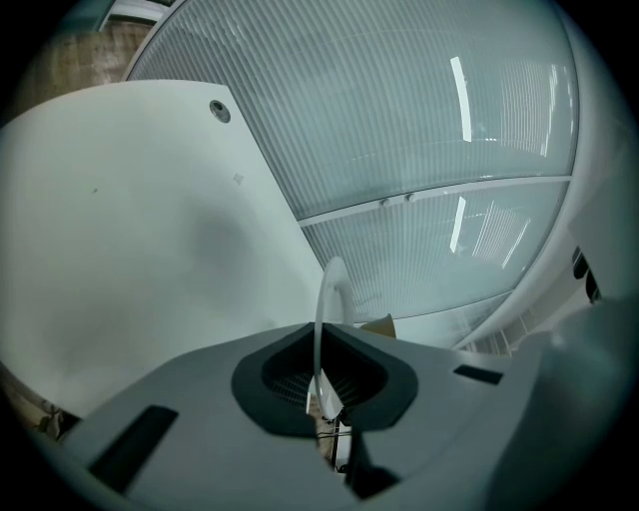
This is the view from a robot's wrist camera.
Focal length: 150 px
Question: Along the viewing direction, how far away is the point at column 303, row 189 (cm)?
Answer: 52.9 centimeters

Question: If you stretched a string from the point at column 303, row 189 straight to the point at column 289, row 216, how long would it be (cm)?
Answer: 13.3 centimeters

Question: Is the point at column 285, row 186 out past 110 centimeters from the camera? Write 1 for yes and 0 for no.
Answer: 0

Question: does the point at column 453, row 288 sit further than 50 centimeters away from the lens
Write 1 for yes and 0 for no.
Answer: 1

Question: The point at column 289, row 216 or the point at column 203, row 195, farther from camera?
Answer: The point at column 289, row 216

Question: In three-dimensional space, how far apart are the point at column 397, row 175 and the point at column 273, row 164 (cm)?
Answer: 43.2 centimeters

